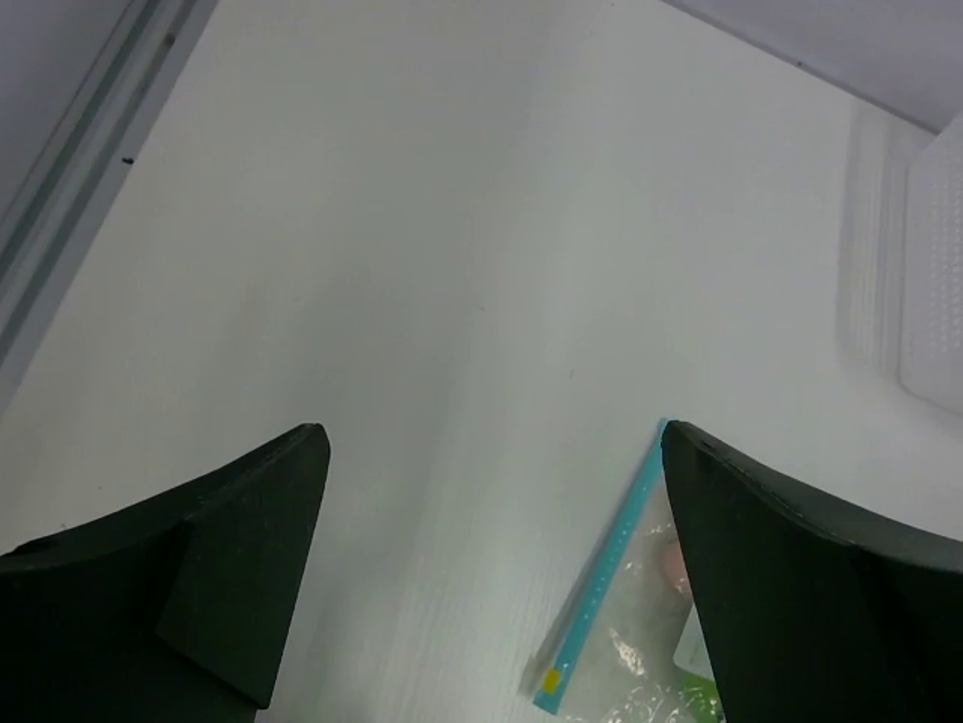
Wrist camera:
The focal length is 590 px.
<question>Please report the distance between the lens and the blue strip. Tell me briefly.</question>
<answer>The depth is 45.6 centimetres.</answer>
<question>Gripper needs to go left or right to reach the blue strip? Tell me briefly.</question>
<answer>Right, as far as I can tell.</answer>
